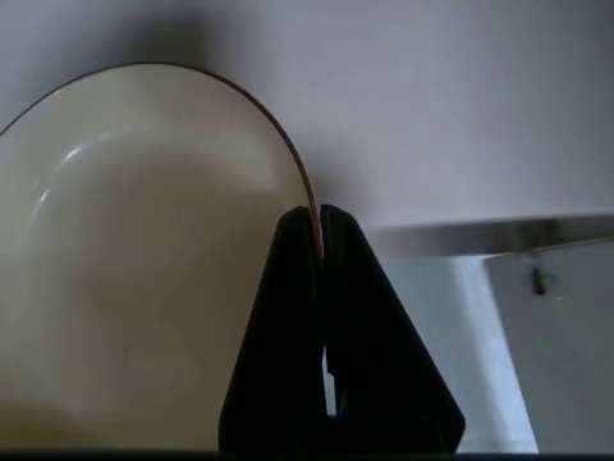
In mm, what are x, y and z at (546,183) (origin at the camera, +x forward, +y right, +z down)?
(190, 105, -21)

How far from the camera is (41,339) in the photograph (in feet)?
0.51

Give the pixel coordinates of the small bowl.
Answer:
[108,256]

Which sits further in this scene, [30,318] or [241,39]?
[241,39]

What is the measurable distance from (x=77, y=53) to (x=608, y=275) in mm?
326

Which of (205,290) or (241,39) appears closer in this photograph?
(205,290)

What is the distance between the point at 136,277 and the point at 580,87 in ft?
0.69

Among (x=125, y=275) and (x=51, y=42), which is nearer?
(x=125, y=275)

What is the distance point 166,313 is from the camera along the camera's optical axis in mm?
156

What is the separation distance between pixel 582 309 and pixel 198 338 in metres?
0.26

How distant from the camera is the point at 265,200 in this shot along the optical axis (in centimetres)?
15.3

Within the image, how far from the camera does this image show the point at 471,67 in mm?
202

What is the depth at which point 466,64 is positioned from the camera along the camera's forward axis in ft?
0.66

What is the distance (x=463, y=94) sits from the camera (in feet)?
0.66

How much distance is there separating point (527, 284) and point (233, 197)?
0.30 meters

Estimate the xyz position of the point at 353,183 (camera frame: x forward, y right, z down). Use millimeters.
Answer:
(198, 21, -22)

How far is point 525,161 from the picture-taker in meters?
0.19

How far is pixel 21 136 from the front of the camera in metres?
0.16
